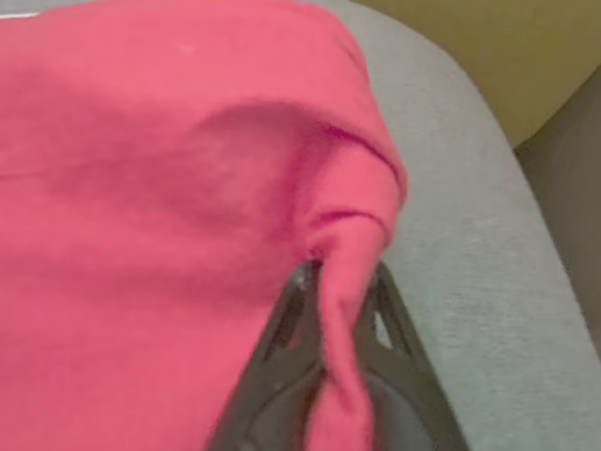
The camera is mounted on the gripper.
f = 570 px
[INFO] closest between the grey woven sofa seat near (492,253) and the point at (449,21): the grey woven sofa seat near (492,253)
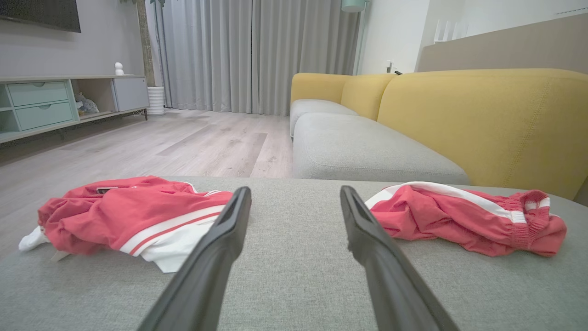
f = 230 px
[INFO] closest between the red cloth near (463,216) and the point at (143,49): the red cloth near (463,216)
